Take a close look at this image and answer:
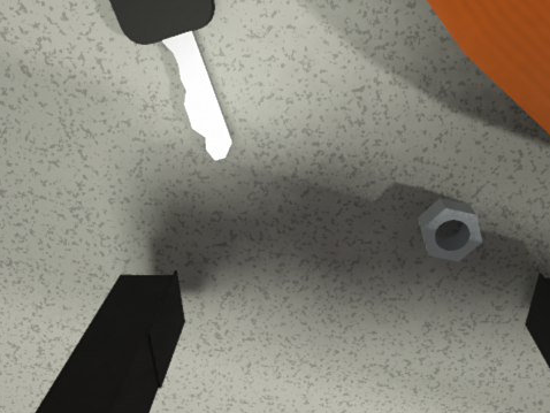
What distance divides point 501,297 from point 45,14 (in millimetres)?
130

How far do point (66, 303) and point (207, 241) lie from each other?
0.047 meters

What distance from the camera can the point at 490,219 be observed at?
11.4cm

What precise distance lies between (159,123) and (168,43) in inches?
0.76

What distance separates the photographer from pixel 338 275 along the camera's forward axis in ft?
0.410

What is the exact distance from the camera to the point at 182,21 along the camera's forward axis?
0.335ft

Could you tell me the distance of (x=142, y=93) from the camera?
0.369ft

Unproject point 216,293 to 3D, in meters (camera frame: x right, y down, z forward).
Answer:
(-0.016, 0.024, 0.132)

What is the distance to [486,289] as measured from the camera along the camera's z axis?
12.2 centimetres

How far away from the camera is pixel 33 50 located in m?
0.112

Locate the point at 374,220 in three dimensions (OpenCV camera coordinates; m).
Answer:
(0.025, 0.004, 0.118)

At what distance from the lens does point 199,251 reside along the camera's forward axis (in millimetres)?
127

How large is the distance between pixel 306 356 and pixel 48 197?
0.082 meters

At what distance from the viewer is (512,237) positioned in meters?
0.115

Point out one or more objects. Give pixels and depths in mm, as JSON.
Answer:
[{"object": "nut", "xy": [456, 242], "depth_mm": 114}, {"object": "key", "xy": [167, 13], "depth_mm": 102}]
